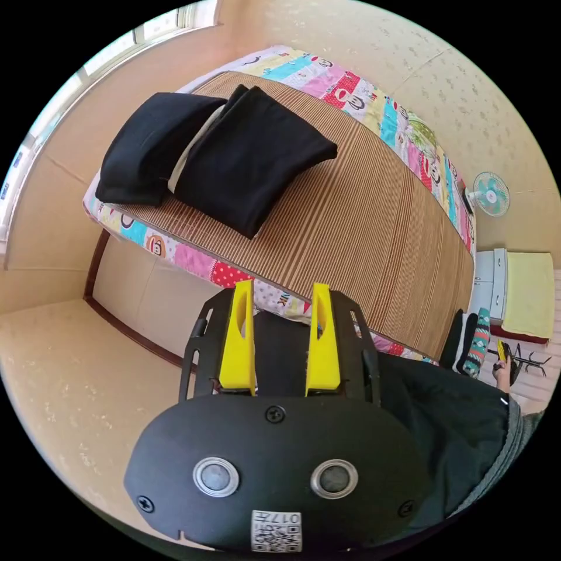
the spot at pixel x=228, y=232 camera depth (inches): 12.6
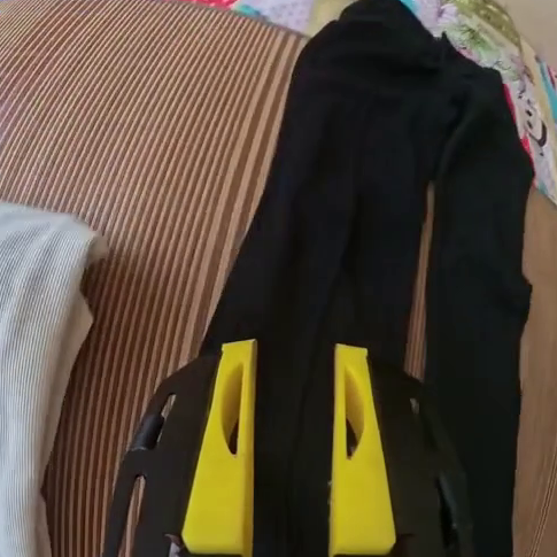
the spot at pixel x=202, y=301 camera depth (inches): 9.7
